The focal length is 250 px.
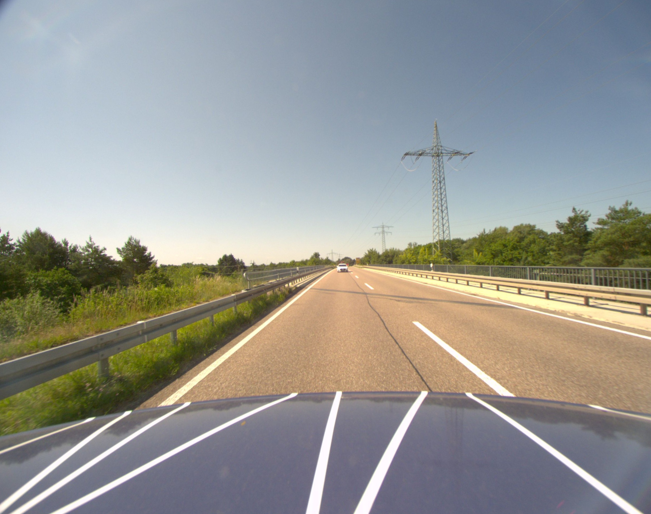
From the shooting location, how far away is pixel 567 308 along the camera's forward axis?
7.13 meters

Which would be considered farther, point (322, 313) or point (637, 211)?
point (637, 211)

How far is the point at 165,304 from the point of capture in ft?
35.6

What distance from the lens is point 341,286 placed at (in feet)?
56.8

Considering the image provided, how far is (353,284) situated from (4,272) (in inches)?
1516

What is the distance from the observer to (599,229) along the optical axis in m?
24.1

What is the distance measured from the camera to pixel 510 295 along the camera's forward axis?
393 inches

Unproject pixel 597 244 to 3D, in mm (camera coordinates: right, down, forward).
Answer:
(27540, -1274, 23956)

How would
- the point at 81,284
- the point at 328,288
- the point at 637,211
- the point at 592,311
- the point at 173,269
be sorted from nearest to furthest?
the point at 592,311 < the point at 328,288 < the point at 173,269 < the point at 637,211 < the point at 81,284

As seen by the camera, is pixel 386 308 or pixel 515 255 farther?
pixel 515 255

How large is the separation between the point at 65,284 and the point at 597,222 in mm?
61939

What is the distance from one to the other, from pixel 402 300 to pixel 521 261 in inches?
1049

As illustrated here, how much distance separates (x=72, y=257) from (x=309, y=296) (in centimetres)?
4555

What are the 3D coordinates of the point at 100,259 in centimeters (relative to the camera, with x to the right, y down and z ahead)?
(-3475, 43, 4147)

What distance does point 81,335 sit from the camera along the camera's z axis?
6563 mm

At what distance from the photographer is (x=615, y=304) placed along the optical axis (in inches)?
220

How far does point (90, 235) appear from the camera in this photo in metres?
41.0

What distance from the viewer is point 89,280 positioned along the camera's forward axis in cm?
4138

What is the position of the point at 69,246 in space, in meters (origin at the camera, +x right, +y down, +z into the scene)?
(-43.32, -1.80, 45.88)

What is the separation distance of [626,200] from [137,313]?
38233 millimetres

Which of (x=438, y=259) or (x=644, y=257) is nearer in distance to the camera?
(x=644, y=257)

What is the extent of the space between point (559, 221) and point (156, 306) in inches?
1843

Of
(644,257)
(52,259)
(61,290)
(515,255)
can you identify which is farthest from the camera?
(52,259)
